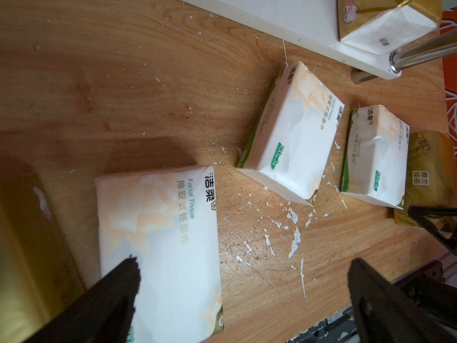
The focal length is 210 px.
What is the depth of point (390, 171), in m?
0.310
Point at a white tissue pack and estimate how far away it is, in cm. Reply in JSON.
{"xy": [374, 170], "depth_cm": 29.8}
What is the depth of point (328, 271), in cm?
31.5
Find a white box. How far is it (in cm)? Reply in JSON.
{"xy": [286, 152], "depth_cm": 22.1}
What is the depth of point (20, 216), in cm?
12.2
